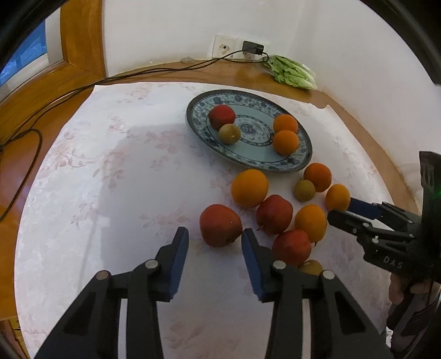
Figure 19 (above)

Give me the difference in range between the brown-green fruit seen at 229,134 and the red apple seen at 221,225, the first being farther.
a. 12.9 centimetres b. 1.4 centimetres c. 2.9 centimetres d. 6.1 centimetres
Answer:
d
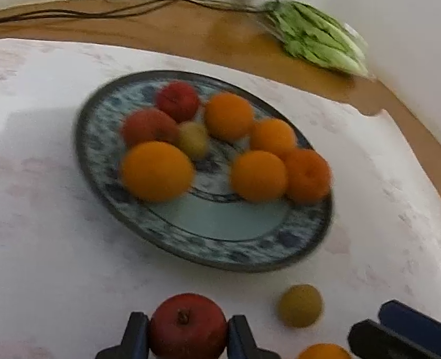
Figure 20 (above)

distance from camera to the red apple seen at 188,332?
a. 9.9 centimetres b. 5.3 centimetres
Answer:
a
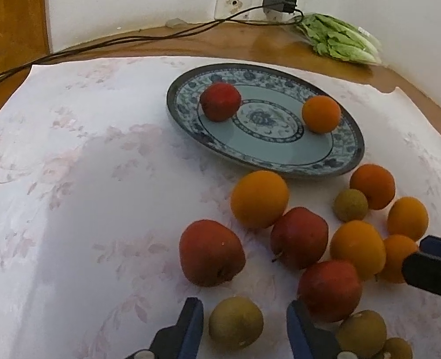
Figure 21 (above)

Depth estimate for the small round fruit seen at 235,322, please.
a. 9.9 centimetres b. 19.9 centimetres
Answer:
a
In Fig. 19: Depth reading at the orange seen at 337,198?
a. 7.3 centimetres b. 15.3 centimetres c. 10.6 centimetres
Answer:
b
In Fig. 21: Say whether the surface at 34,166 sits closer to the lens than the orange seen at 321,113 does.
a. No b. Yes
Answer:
b
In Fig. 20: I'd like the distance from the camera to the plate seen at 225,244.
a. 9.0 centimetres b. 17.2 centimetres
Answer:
b
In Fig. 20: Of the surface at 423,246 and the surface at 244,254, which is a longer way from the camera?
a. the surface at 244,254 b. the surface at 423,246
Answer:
b
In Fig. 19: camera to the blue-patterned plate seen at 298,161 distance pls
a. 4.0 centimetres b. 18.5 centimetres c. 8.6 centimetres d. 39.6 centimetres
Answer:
b
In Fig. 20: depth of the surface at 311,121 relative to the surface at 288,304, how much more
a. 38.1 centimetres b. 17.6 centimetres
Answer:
b
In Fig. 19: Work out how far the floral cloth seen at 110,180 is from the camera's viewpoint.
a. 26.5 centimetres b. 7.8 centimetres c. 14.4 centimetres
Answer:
c
